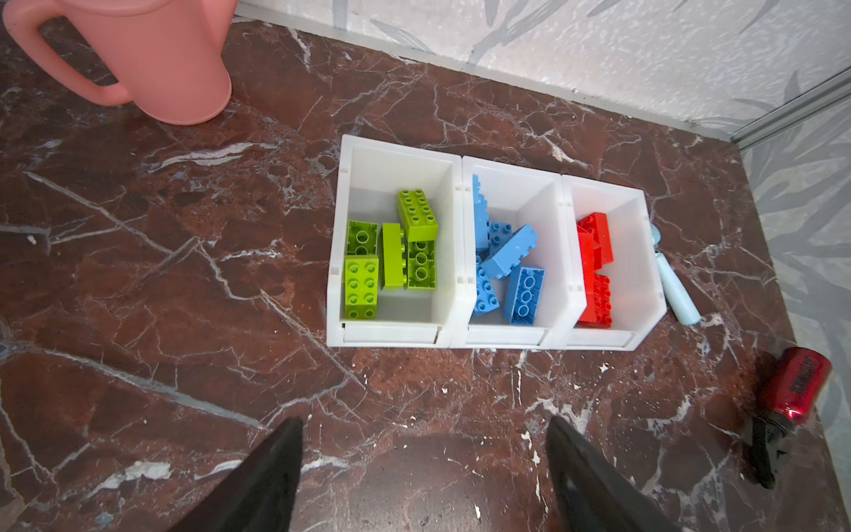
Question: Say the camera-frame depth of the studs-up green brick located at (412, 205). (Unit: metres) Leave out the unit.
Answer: 0.335

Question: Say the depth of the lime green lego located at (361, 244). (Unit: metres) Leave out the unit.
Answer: 0.321

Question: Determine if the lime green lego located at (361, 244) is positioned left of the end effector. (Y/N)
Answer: Y.

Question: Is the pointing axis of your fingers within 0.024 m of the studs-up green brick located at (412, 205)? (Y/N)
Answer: Y.

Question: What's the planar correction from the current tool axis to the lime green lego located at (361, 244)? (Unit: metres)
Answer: 0.063 left and 0.038 down

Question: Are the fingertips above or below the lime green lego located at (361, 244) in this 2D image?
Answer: Below.

